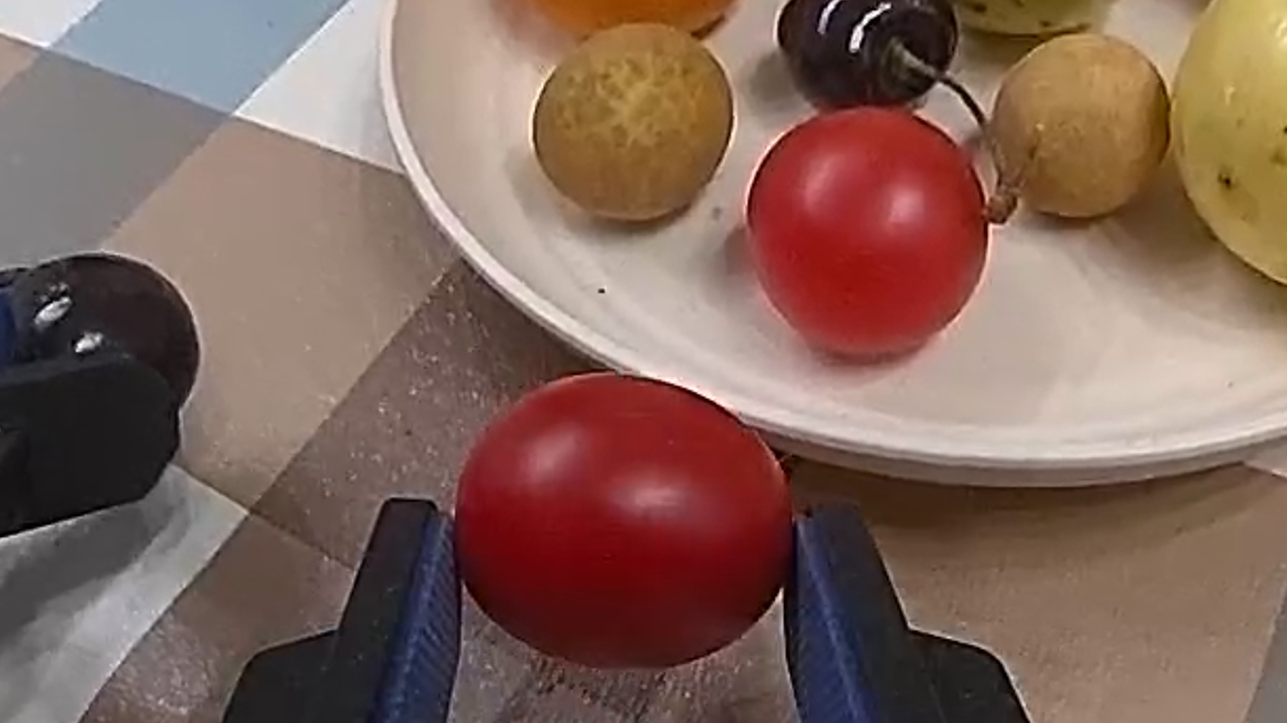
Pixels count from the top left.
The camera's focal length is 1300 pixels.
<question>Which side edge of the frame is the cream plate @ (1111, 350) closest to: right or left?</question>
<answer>Right</answer>
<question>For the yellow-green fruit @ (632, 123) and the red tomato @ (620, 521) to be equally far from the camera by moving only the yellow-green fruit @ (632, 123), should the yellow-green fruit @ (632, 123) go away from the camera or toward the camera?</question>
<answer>Toward the camera</answer>
